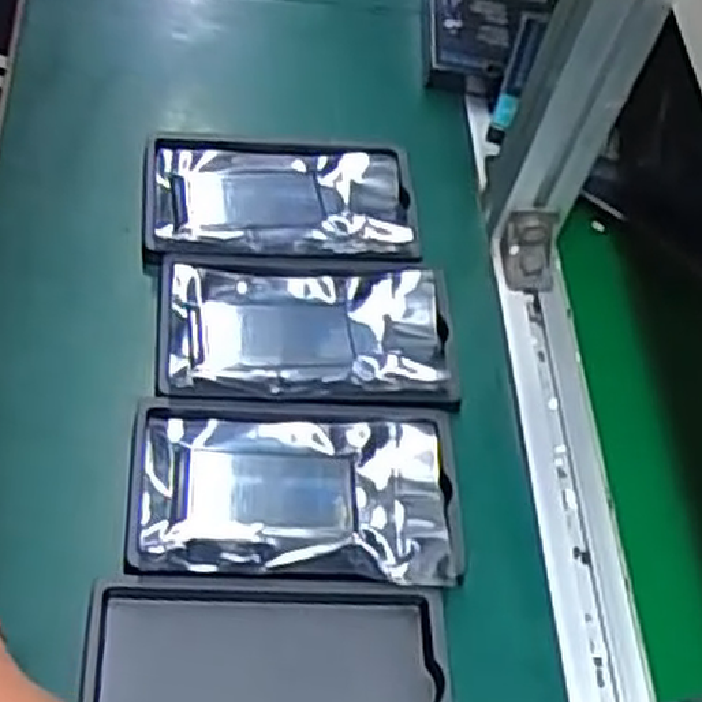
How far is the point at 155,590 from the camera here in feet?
1.588

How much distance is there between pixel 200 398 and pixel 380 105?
9.71 inches

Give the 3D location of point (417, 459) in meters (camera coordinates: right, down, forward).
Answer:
(0.033, 0.054, 0.544)

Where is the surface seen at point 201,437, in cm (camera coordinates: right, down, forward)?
(-7.5, 4.3, 53.8)

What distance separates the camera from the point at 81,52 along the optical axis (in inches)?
26.09

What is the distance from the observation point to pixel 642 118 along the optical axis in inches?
24.17

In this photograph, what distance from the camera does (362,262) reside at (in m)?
0.604

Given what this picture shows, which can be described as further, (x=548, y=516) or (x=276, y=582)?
(x=548, y=516)

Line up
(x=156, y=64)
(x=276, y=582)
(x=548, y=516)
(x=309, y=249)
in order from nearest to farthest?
(x=276, y=582), (x=548, y=516), (x=309, y=249), (x=156, y=64)

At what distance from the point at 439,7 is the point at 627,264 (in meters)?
0.217

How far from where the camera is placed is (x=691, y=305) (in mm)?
680

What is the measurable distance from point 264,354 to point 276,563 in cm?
12.0

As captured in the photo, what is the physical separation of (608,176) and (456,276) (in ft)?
0.358

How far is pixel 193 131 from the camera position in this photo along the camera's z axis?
25.26 inches

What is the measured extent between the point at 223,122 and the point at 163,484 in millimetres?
242

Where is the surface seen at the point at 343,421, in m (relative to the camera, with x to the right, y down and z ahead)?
(-0.004, 0.036, 0.553)

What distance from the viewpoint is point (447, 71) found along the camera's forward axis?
707mm

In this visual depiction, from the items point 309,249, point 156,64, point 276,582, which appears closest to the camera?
point 276,582

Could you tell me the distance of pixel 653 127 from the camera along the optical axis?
0.613 m

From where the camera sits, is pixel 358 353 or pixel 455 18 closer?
pixel 358 353

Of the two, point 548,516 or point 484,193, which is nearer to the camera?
point 548,516

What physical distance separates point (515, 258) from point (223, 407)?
20.3 centimetres

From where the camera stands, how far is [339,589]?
49.9 centimetres
